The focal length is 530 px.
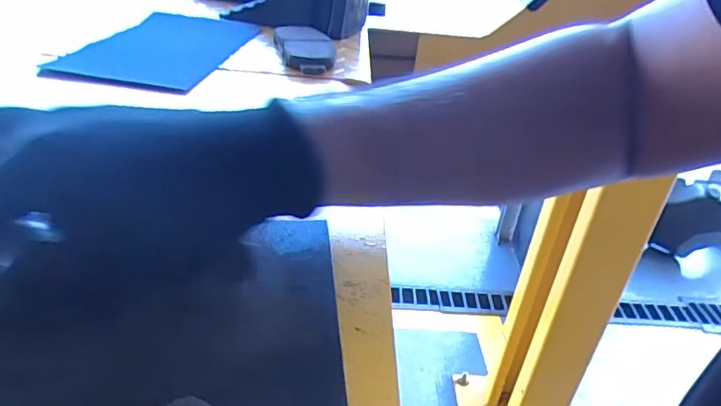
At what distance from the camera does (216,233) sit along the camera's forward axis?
0.232 meters

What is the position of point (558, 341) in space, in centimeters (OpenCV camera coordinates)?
(47.3, 32.9, 125.4)

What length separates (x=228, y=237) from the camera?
233mm

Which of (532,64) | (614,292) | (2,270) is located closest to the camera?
(2,270)

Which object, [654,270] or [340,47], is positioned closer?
[340,47]

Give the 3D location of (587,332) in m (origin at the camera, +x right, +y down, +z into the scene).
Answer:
(0.538, 0.305, 1.248)

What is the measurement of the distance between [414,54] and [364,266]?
0.794m

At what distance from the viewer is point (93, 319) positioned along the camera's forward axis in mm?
208

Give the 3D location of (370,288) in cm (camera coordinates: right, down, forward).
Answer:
(0.5, 4.3, 26.6)

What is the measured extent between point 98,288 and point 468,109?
0.187m

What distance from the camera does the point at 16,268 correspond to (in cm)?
21.9

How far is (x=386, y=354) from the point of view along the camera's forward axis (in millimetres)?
231

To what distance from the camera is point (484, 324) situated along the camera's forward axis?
6.494ft

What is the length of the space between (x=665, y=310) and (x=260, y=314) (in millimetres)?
2361

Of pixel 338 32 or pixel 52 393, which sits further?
pixel 338 32

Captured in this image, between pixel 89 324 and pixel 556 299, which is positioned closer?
pixel 89 324

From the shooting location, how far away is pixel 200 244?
230 millimetres

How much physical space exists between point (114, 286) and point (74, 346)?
0.026 metres

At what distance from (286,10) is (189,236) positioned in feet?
1.696

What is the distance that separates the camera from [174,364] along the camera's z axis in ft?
0.657

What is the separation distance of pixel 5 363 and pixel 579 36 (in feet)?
1.072

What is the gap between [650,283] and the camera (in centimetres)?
254.4

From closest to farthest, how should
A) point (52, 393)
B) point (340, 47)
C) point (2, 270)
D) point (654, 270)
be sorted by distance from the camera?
1. point (52, 393)
2. point (2, 270)
3. point (340, 47)
4. point (654, 270)
